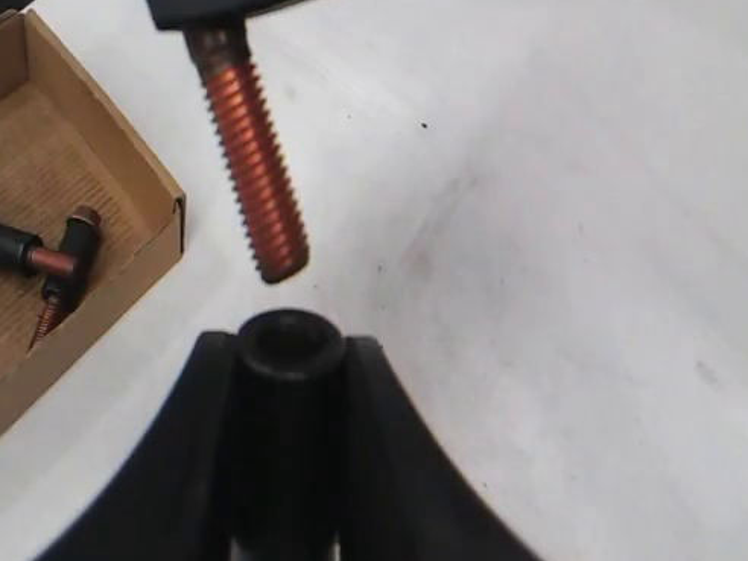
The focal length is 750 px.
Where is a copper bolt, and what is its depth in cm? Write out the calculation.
Pixel: (251, 163)
Edges: (211, 23), (288, 278)
Size in pixels = sqrt((288 - 211)^2 + (278 - 23)^2) = 266 px
Physical size: about 3.7 cm
Depth = focal length * physical size / size in pixels = 750 * 3.7 / 266 = 10.4 cm
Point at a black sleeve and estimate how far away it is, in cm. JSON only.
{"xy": [288, 347], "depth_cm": 10.4}
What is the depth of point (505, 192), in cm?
40.0
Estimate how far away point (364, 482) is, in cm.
9.0
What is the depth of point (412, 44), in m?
0.461
